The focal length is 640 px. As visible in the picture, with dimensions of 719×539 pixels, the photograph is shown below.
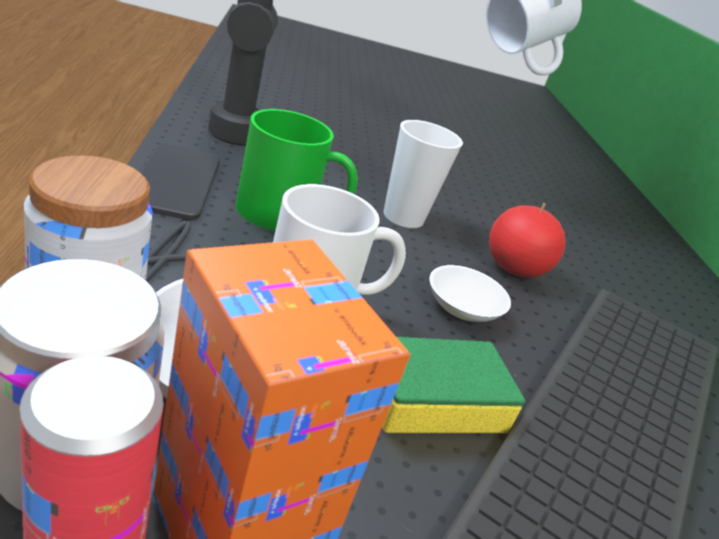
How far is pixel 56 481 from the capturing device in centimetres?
24.5

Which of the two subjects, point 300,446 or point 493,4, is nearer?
point 300,446

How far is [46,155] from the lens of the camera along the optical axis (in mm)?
2453

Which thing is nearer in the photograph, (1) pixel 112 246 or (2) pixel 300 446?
(2) pixel 300 446

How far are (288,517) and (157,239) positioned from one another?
0.368m

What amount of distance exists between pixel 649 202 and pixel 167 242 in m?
0.793

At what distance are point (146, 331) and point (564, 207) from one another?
2.442ft

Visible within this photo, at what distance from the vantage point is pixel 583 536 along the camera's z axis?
1.353 ft

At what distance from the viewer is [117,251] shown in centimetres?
38.7

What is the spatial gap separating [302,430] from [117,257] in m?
0.195

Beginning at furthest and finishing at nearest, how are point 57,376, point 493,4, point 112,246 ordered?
1. point 493,4
2. point 112,246
3. point 57,376

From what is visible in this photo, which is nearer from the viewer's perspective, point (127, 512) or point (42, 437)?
point (42, 437)

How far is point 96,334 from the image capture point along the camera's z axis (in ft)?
0.992

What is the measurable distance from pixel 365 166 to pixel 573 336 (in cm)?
37.5

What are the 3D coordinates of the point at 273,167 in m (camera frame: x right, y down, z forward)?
(-0.084, -0.099, 0.625)

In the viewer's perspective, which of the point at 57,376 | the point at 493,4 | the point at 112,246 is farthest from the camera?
the point at 493,4

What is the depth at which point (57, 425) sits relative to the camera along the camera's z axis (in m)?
0.240

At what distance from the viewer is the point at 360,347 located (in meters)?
0.260

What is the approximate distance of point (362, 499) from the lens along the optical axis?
41.3 cm

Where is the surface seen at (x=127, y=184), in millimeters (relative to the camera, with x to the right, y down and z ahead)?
(-143, -52, 397)

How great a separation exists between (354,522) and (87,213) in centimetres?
24.4

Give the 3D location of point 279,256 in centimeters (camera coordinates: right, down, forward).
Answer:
(-3.8, -0.6, 30.0)

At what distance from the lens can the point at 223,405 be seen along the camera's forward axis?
0.268 m
